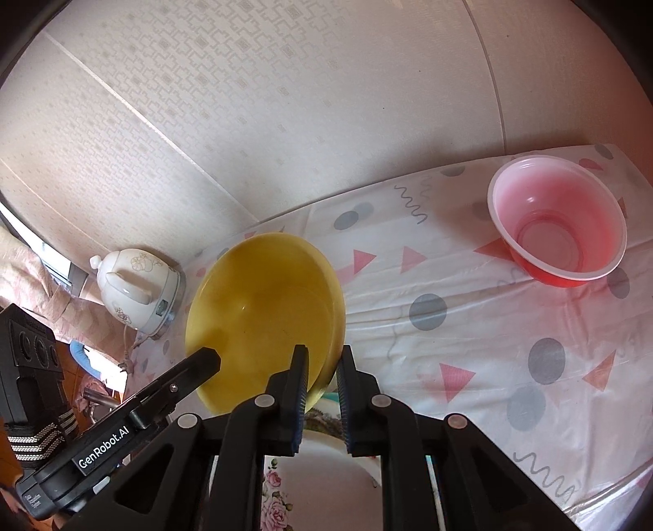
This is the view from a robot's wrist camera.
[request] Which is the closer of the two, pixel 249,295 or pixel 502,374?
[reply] pixel 502,374
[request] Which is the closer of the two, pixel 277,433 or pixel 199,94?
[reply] pixel 277,433
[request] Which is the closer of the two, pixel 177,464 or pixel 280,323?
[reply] pixel 177,464
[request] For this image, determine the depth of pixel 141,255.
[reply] around 37.5 centimetres
